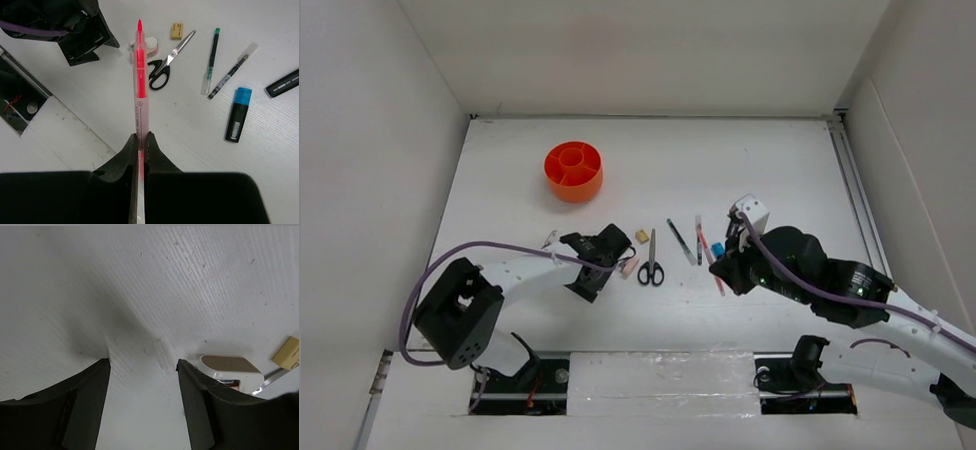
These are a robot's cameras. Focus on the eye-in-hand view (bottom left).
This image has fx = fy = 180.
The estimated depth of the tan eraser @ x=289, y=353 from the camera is 0.184 metres.
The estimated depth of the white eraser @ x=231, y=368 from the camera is 0.161 metres.
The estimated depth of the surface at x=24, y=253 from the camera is 0.105 metres.
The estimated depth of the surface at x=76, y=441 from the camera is 0.082 metres.
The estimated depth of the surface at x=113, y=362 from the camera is 0.155 metres.
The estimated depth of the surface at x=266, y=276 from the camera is 0.146 metres.
